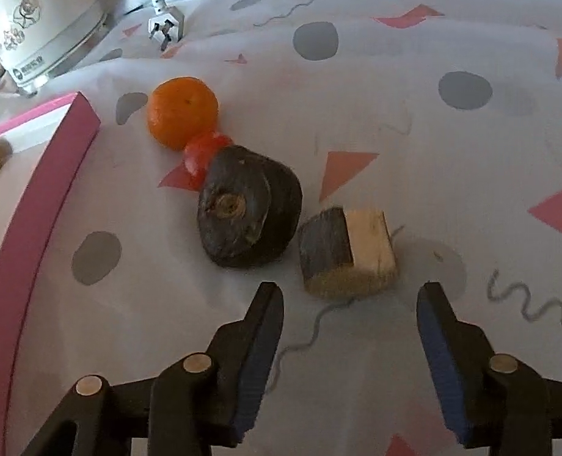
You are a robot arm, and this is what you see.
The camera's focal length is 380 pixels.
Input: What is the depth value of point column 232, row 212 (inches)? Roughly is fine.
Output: 6 inches
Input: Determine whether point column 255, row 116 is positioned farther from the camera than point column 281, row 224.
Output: yes
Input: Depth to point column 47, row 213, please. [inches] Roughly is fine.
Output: 8 inches
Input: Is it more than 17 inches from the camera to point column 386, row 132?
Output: no
